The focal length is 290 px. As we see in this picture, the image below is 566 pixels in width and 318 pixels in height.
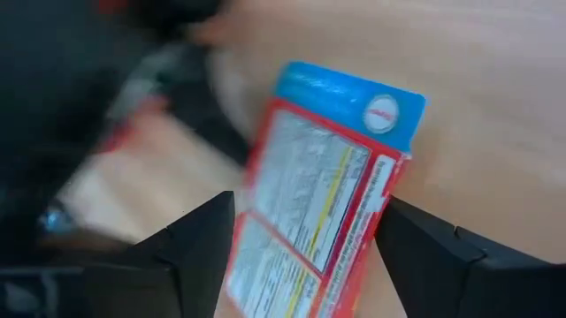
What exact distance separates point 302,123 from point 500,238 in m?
0.088

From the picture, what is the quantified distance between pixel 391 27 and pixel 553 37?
0.058 m

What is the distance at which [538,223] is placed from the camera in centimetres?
10.3

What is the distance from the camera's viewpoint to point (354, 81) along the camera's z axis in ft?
0.344

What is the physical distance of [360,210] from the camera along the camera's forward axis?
0.100 meters

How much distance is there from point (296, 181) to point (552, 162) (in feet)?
0.301

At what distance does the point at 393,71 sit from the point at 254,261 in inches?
4.36

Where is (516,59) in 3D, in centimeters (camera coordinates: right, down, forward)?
(8.8, -3.8, 10.7)

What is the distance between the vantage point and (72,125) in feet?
0.317

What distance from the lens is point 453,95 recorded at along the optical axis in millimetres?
119

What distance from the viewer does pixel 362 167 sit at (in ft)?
0.328

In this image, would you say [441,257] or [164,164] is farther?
[164,164]

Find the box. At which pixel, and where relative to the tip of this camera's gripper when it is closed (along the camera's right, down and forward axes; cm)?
(323, 194), offset (0.5, -0.5, 0.1)

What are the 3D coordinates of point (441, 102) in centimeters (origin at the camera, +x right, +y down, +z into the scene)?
(6.8, -2.4, 12.1)

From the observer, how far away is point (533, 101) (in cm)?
10.4

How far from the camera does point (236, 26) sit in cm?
19.0

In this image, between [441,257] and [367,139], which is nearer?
[441,257]

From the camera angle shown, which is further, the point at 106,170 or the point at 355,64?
the point at 106,170
